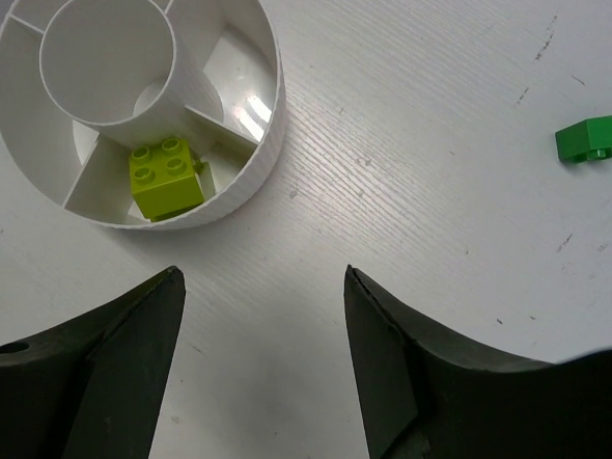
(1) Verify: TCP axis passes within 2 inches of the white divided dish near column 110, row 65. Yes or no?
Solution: no
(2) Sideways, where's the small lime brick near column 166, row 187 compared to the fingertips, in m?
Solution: left by 0.049 meters
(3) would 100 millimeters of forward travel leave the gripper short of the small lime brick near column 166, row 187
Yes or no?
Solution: no
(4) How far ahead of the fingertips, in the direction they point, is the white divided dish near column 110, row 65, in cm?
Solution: about 13.0 centimeters
